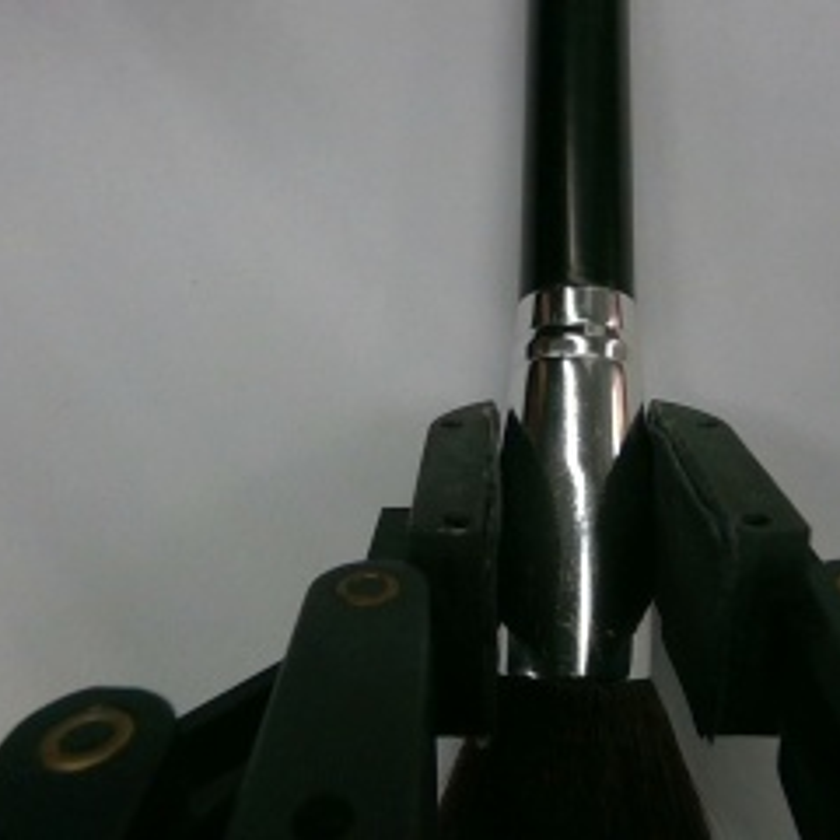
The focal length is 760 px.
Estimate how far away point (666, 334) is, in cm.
11.6
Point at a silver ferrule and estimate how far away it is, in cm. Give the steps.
Position in the image: (575, 586)
Edge pixels: (575, 288), (575, 677)
Span in the image = 677 - 288 = 389 px
True span ≈ 4.2 cm
Depth = focal length · true span / span in the image = 760 · 4.2 / 389 = 8.2 cm
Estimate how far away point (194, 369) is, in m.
0.119
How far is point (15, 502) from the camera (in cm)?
11.6
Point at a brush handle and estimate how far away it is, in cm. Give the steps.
Position in the image: (575, 173)
Edge pixels: (526, 148), (628, 148)
Span in the image = 628 - 526 = 102 px
True span ≈ 1.3 cm
Depth = focal length · true span / span in the image = 760 · 1.3 / 102 = 9.7 cm
